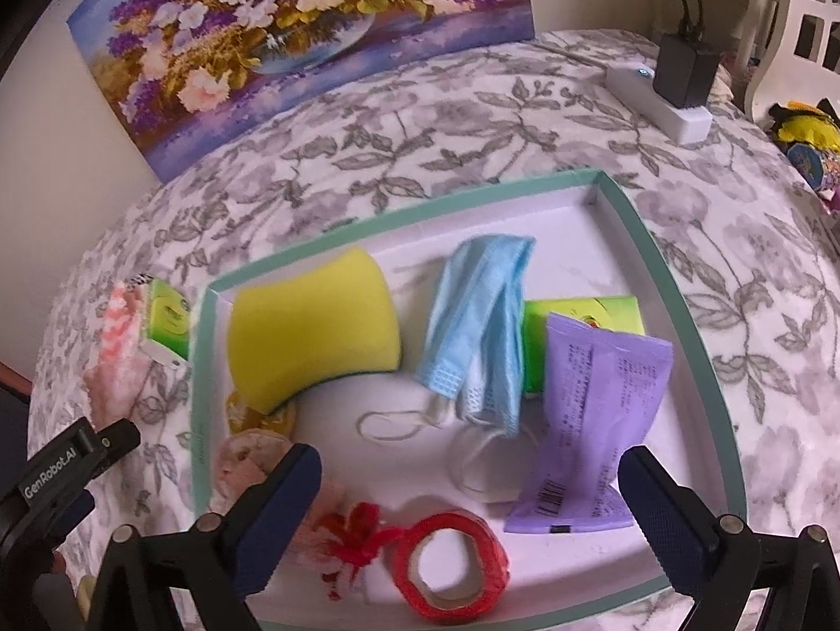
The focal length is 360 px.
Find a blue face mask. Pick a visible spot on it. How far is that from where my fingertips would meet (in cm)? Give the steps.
Where the fingertips would meet: at (469, 440), depth: about 12.9 cm
Blue face mask: at (471, 361), depth: about 14.8 cm
Ahead = object depth - fingertip depth = 14.8 - 12.9 = 1.9 cm
Right of the fingertips: about 0.1 cm
Down from the fingertips: about -2.8 cm
Distance = sqrt(ahead^2 + right^2 + down^2) = sqrt(1.9^2 + 0.1^2 + (-2.8)^2) = 3.4 cm
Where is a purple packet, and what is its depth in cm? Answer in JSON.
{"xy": [604, 379], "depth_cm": 14.3}
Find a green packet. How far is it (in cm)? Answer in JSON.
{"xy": [613, 313], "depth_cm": 16.6}
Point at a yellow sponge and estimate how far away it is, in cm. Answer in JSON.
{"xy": [325, 323], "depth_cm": 17.2}
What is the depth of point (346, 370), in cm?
17.4
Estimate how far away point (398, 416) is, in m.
0.19
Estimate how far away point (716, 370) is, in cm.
17.1
